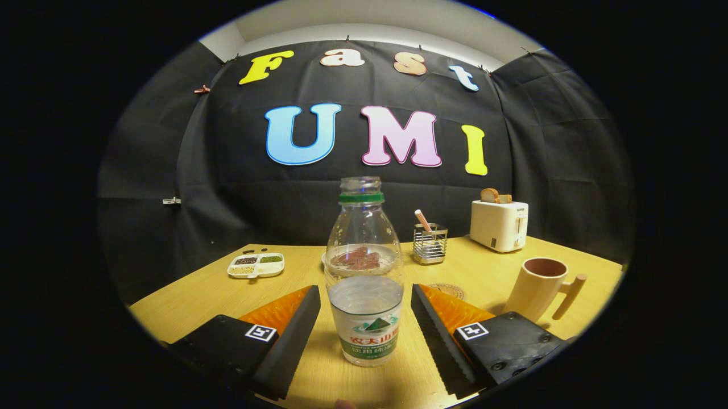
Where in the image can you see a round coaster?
[449, 291]

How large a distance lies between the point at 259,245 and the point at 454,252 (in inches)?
27.30

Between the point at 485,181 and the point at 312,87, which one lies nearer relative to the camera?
the point at 312,87

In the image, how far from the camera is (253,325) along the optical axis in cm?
6.6

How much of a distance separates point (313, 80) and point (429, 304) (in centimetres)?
92.6

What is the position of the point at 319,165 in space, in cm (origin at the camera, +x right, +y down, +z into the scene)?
(-18.0, -19.4, 63.4)

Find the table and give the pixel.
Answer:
(187, 289)

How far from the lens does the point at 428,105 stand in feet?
2.283

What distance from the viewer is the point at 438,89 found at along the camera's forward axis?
2.303 ft

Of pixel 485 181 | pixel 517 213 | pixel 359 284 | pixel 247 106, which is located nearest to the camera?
pixel 359 284

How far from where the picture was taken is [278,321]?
3.27 inches

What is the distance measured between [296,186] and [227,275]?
0.416 metres

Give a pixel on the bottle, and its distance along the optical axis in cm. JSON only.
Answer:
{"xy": [364, 272], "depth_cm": 12.3}

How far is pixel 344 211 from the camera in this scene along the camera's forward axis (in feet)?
0.448

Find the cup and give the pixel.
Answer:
(537, 295)

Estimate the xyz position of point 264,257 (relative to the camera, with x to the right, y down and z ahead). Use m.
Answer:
(-0.305, 0.151, 0.461)

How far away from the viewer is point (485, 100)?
2.523 ft

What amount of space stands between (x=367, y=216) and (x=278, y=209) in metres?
0.602

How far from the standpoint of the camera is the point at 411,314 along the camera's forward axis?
9.54 inches

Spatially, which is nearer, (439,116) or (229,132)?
(229,132)

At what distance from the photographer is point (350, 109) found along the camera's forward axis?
0.633 m
